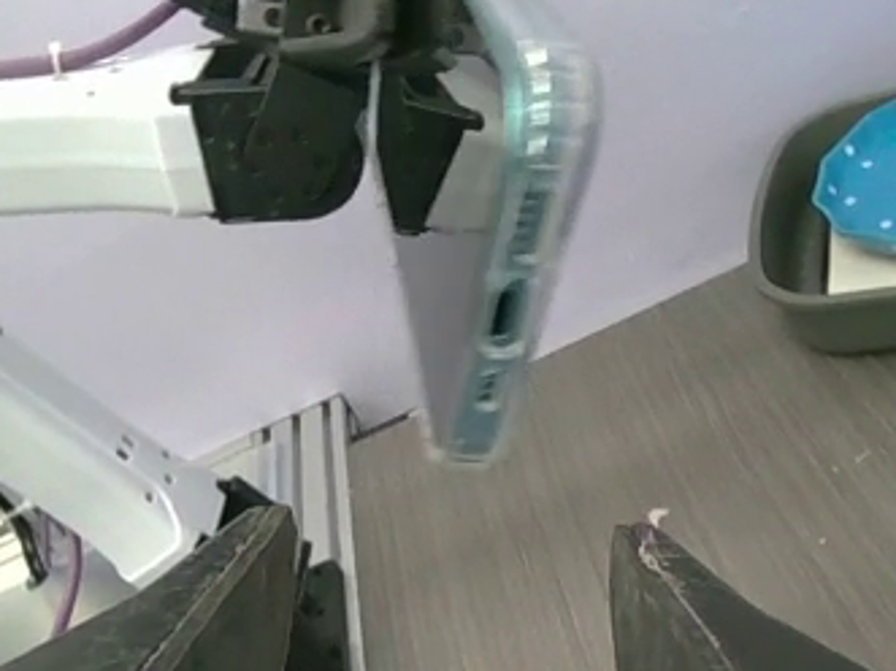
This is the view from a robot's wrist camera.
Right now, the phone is 44 millimetres from the gripper tips.
